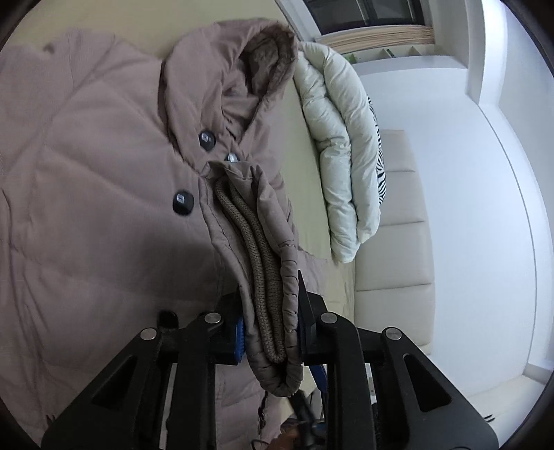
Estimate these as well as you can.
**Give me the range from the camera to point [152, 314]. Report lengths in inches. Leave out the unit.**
6

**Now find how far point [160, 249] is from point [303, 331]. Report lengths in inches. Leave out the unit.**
6

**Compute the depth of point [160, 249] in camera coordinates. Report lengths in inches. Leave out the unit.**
7

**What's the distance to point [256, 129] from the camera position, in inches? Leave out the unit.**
12

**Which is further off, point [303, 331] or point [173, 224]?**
point [173, 224]

